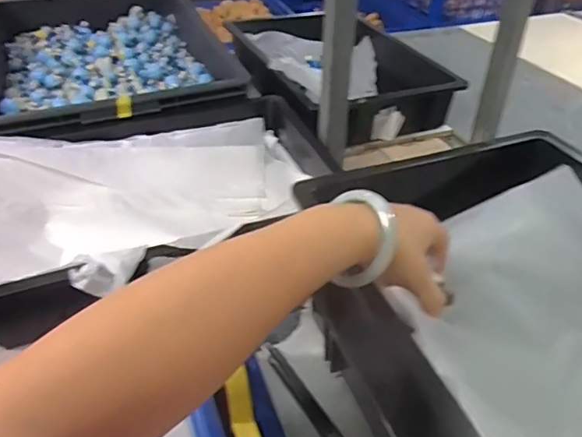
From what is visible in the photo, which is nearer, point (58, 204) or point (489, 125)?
point (58, 204)

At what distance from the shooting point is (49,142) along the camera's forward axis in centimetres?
69.1

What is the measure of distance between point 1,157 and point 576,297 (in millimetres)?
664

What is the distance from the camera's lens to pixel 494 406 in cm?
38.2

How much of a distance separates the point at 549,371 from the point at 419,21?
2.35 m

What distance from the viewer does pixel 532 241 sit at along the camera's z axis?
495mm

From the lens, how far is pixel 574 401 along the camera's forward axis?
38.9 centimetres

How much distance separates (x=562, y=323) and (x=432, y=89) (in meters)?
0.48

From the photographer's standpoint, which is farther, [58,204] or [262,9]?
[262,9]

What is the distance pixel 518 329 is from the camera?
0.44 metres

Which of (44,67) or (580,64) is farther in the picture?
(580,64)

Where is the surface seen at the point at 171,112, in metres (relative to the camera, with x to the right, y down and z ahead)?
(-0.177, -0.158, 0.762)

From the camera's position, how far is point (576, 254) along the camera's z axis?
480 mm

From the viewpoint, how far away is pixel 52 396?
19.8 centimetres

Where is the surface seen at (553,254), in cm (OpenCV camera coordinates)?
(25.5, 3.5, 48.3)

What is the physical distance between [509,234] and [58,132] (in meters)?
0.59

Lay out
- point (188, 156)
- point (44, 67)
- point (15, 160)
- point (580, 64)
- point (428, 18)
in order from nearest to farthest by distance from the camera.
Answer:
point (15, 160), point (188, 156), point (44, 67), point (580, 64), point (428, 18)

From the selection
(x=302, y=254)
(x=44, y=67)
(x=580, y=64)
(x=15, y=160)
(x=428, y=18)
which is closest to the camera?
(x=302, y=254)

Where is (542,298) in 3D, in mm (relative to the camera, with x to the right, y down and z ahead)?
(232, 74, 459)

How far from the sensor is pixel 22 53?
3.358ft

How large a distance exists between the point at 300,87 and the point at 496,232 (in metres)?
0.58

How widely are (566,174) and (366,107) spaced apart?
35.9 centimetres

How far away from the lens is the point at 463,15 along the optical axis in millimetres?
2340
